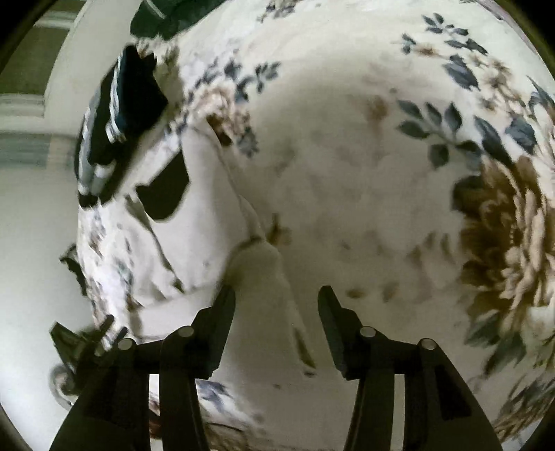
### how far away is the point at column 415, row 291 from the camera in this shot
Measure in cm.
About 13.2 cm.

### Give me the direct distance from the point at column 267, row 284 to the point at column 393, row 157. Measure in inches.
Somewhere around 6.2 in.

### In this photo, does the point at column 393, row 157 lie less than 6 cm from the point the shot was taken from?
no

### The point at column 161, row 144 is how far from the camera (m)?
It's about 0.303 m away.

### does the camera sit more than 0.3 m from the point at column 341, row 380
no

